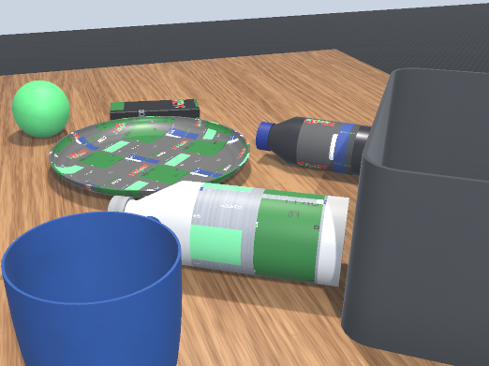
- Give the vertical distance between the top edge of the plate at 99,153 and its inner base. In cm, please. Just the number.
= 1.6
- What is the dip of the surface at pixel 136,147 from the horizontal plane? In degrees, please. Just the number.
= 0
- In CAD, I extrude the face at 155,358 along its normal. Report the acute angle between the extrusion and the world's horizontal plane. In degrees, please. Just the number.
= 4
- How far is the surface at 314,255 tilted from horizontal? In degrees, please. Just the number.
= 81
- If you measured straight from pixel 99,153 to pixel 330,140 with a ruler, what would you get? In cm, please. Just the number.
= 25.0
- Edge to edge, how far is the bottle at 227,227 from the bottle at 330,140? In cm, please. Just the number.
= 14.2
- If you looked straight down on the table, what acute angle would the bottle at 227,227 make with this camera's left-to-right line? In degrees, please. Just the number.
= 12
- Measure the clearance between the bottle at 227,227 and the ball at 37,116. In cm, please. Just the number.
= 24.9
